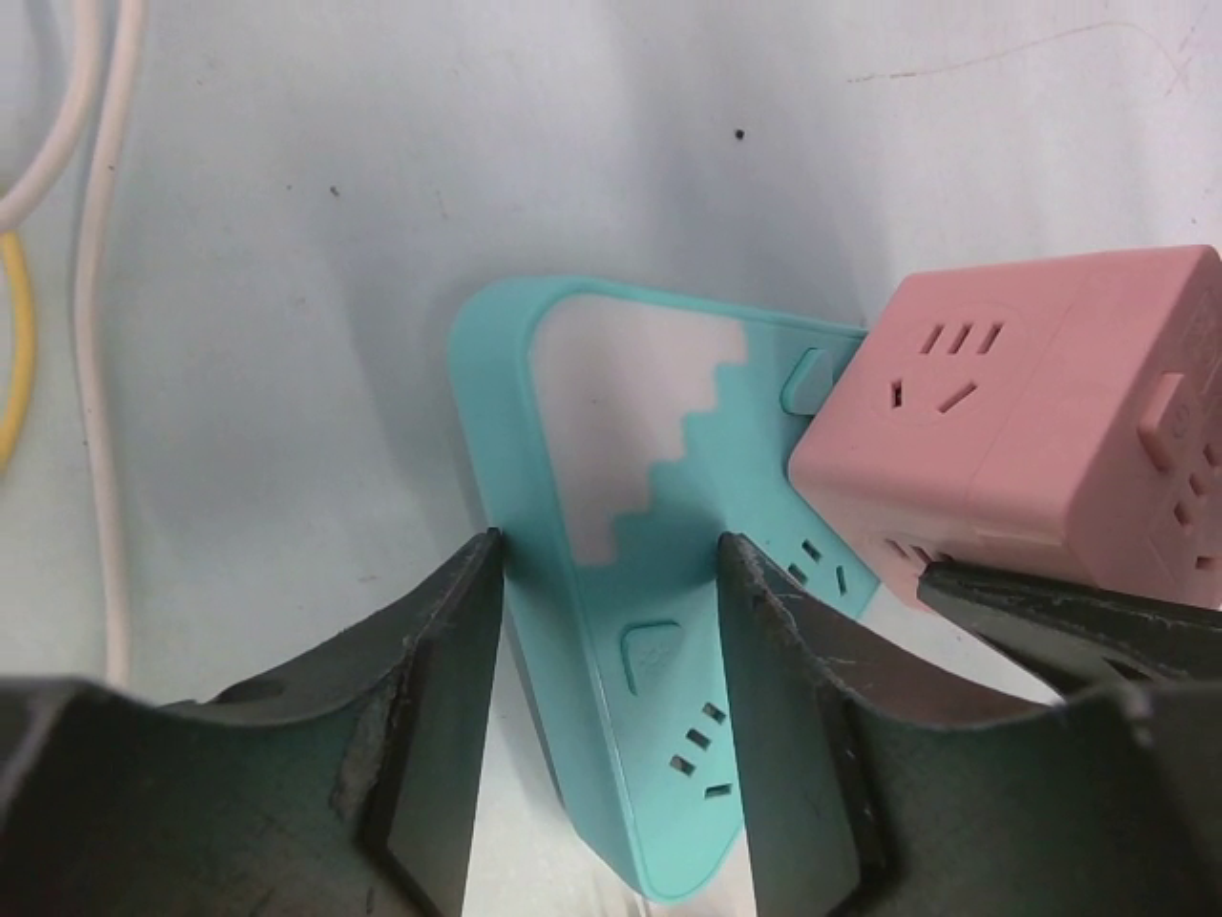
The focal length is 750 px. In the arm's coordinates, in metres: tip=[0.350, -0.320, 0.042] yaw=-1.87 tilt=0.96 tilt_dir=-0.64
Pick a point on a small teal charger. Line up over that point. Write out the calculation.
Small teal charger: at (634, 419)
Spot straight below the gripper: (608, 552)
Offset right in the picture ≈ -0.002 m
Offset up in the picture ≈ 0.026 m
Picture right, in the arm's axes = (cos(yaw), sin(yaw)) = (cos(-1.87), sin(-1.87)) = (-0.295, -0.956)
Picture up, in the arm's axes = (-sin(yaw), cos(yaw)) = (0.956, -0.295)
Move = offset right · picture right + offset up · picture up = -0.002 · (-0.295, -0.956) + 0.026 · (0.956, -0.295) = (0.025, -0.006) m
Goal = tip + move = (0.350, -0.320) + (0.025, -0.006) = (0.375, -0.326) m
Distance to move = √(0.025² + (-0.006)²) = 0.026 m
Lined up to begin with (within 0.02 m)? 0.026 ≥ 0.02, so no
